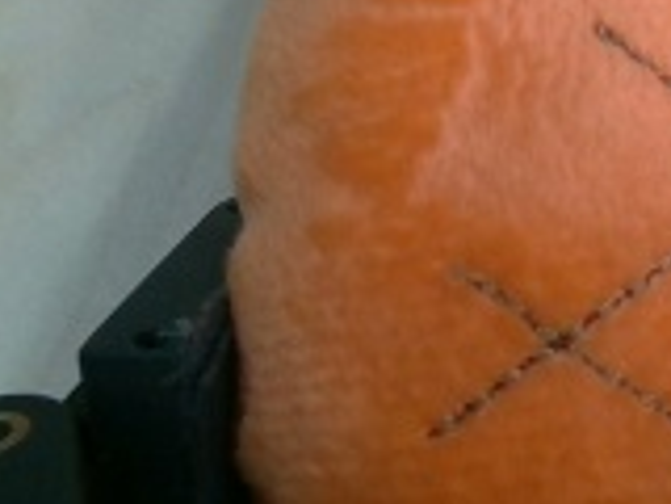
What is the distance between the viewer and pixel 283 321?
7.2 centimetres

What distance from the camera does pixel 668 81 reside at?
0.06m

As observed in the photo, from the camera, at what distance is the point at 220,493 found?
3.00 inches

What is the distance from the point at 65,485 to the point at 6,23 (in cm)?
11.7

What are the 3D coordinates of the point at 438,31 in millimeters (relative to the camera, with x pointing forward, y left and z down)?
(67, -8, -16)

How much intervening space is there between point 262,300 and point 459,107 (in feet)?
0.07

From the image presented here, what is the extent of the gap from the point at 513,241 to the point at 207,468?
30 millimetres

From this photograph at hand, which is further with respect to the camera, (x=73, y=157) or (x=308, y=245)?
(x=73, y=157)

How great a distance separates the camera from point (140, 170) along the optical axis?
15.9cm

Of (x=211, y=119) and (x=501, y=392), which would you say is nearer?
(x=501, y=392)

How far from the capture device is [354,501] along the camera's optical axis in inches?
2.69

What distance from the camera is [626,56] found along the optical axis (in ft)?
0.21

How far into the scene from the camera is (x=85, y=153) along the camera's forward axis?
0.16 m

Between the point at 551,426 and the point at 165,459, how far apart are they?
0.095 feet

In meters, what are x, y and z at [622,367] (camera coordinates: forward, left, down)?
(0.061, -0.020, 0.008)

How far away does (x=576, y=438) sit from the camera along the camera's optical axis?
0.06 meters

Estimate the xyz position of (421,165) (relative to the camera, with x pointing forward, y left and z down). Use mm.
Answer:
(66, -6, -6)

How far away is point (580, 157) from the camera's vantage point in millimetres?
62

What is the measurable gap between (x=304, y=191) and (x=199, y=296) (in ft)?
0.05

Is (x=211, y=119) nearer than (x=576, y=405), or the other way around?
(x=576, y=405)
